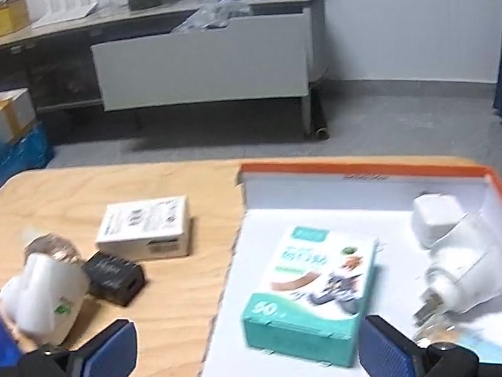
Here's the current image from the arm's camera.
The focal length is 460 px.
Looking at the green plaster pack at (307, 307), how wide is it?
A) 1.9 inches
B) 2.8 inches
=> B)
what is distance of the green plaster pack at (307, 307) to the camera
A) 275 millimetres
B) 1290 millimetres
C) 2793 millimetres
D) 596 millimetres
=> A)
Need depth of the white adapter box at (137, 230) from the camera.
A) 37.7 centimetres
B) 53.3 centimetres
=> A)
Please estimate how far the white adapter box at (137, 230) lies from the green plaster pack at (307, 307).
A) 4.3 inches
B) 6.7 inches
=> B)
